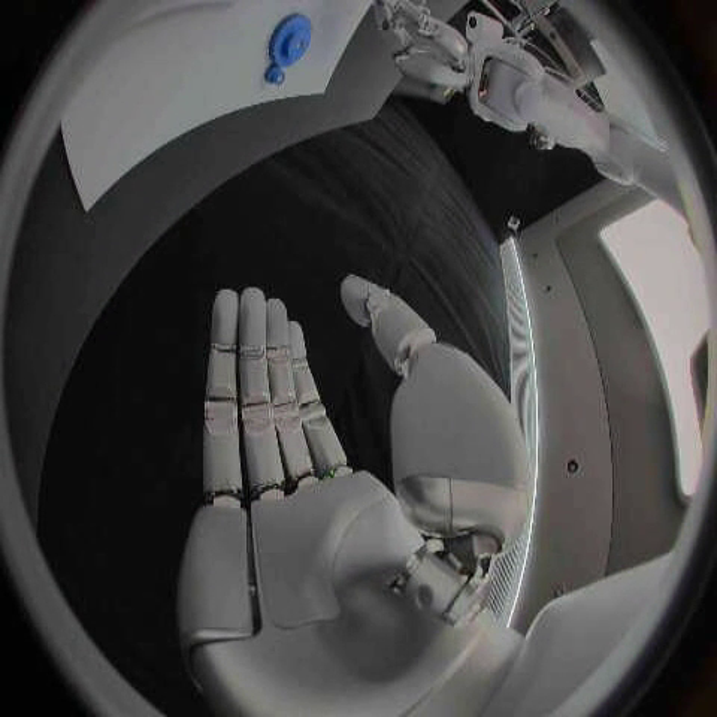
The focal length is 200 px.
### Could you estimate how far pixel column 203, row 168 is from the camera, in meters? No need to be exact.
0.18 meters

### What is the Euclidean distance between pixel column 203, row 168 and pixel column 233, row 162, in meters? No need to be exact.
0.06 meters

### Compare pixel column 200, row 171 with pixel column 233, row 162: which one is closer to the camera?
pixel column 200, row 171

